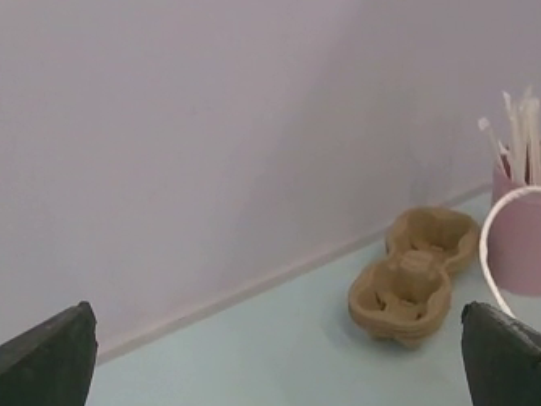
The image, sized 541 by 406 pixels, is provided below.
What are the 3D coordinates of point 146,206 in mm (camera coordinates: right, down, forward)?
(-139, 4, 718)

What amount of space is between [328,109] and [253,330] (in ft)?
0.930

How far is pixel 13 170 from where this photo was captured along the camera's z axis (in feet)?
2.066

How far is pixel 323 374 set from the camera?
692 millimetres

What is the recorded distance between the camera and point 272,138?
75.4 centimetres

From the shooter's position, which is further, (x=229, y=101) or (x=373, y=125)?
(x=373, y=125)

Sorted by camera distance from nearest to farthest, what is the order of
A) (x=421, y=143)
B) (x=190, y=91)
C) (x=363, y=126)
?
(x=190, y=91), (x=363, y=126), (x=421, y=143)

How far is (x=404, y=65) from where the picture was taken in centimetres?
79.5

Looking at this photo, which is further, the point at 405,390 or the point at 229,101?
the point at 229,101

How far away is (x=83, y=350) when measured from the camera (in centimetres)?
14.1

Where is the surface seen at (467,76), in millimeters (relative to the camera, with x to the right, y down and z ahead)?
(264, -168, 854)

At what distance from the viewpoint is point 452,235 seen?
792 mm

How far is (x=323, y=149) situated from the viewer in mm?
797

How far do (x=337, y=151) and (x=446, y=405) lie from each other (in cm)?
33.8

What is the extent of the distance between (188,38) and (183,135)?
0.343ft

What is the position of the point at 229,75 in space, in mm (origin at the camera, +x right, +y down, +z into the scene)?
(-44, -136, 691)

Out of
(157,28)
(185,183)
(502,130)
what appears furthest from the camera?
(502,130)

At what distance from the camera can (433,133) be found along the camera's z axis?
873mm

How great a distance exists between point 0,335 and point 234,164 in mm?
329

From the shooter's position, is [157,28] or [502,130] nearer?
[157,28]

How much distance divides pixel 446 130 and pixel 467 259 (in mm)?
224

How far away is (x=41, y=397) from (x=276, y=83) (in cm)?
63.1

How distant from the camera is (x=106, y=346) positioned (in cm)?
78.4
